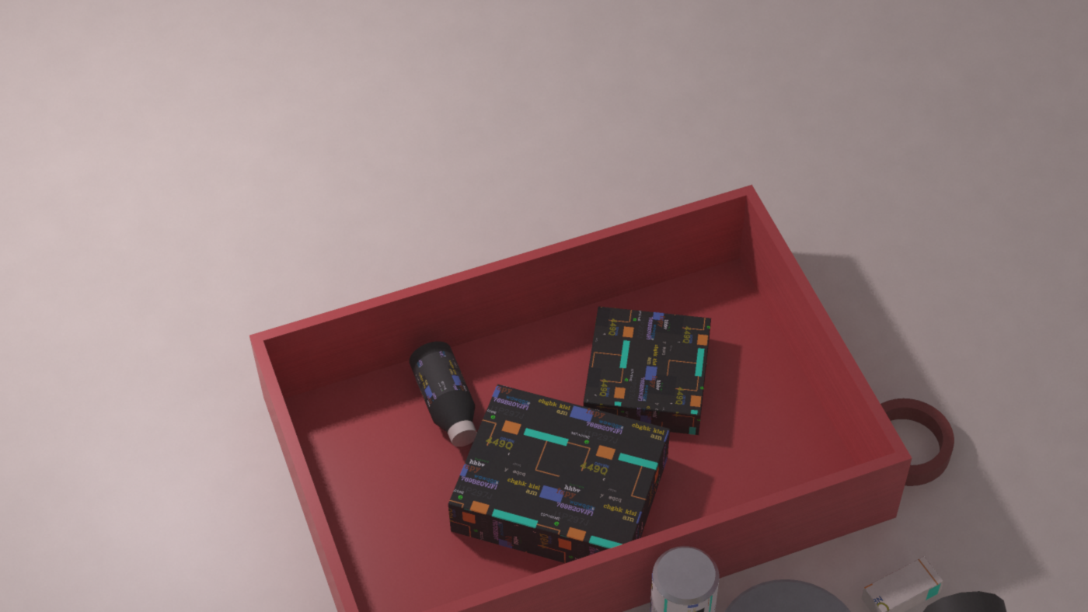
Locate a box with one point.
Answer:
[649,367]

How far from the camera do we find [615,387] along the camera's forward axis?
209.9cm

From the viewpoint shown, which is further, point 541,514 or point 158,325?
point 158,325

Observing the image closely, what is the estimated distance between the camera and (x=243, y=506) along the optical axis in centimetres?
206.3

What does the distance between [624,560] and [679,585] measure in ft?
0.21

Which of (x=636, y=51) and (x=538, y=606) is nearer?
(x=538, y=606)

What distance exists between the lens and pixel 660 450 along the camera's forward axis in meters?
2.03

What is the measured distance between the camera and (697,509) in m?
2.05

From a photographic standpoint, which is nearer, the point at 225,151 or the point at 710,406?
the point at 710,406

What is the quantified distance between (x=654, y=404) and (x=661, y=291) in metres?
0.19

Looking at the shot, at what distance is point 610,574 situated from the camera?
1.91 m

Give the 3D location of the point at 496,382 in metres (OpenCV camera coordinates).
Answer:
(-0.054, 0.088, 2.155)

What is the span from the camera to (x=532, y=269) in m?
2.13

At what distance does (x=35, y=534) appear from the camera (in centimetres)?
204.5

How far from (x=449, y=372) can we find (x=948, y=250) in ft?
2.07

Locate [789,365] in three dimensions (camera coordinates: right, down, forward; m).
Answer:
(0.282, 0.068, 2.165)

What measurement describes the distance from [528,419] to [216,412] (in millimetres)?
364

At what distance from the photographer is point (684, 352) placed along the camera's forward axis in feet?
6.98
